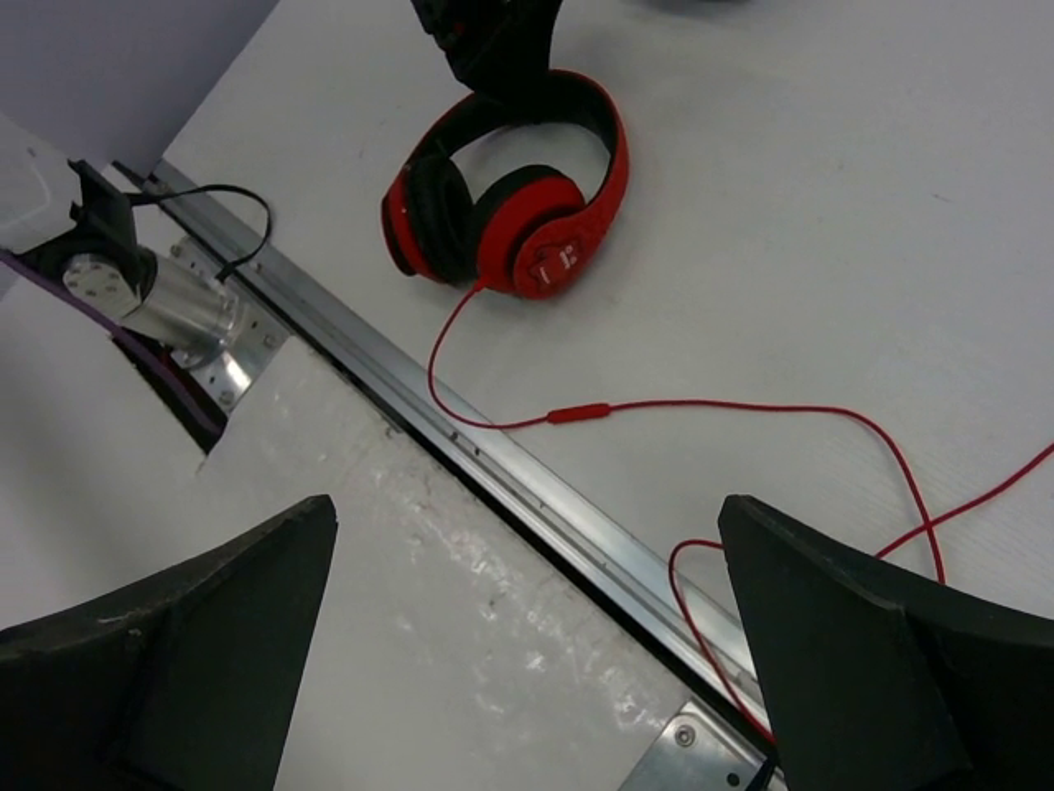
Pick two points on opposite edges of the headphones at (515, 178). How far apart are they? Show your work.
True span ≈ 14.7 cm
Opposite edges: (408, 159), (622, 198)
Apparent span = sqrt((622 - 408)^2 + (198 - 159)^2) = 218 px
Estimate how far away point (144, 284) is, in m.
0.49
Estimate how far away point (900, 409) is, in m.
0.36
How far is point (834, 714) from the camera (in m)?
0.10
